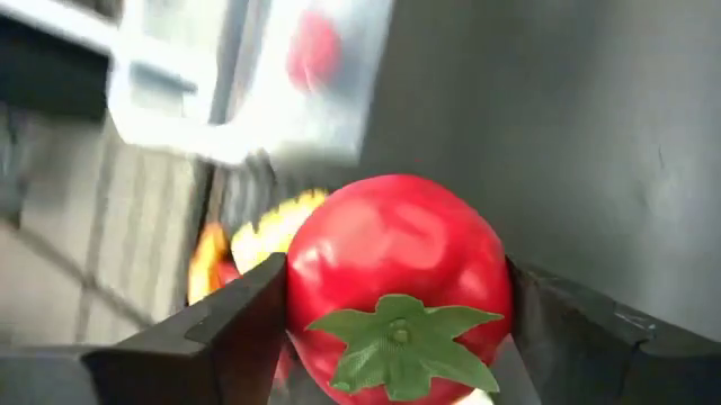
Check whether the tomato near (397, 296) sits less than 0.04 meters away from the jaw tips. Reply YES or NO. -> YES
